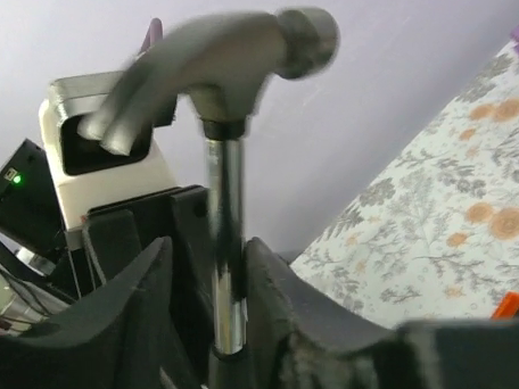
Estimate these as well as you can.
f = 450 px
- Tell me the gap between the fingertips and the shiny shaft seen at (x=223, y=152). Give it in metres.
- roughly 0.044 metres
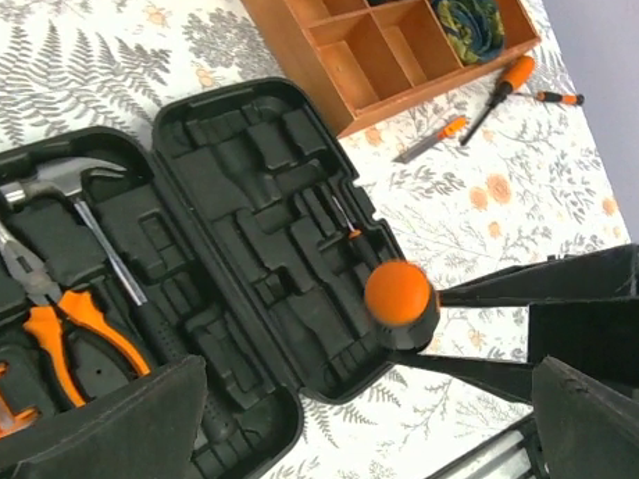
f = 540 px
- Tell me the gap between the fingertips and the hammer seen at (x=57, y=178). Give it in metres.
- roughly 0.288 metres
